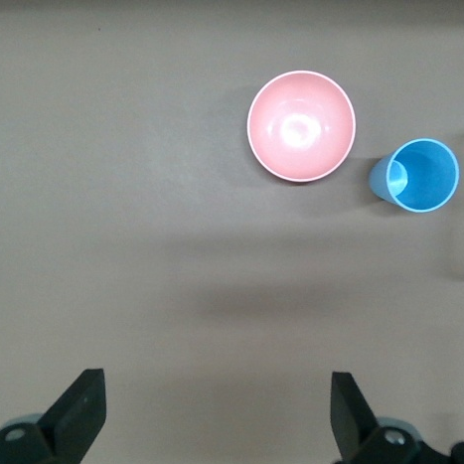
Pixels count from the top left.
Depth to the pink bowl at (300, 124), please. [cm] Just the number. 52.1
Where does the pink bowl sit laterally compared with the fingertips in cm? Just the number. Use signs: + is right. 8.7
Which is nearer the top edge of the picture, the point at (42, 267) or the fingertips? the point at (42, 267)
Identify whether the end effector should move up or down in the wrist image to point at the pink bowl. up
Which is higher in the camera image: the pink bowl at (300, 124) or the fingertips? the pink bowl at (300, 124)
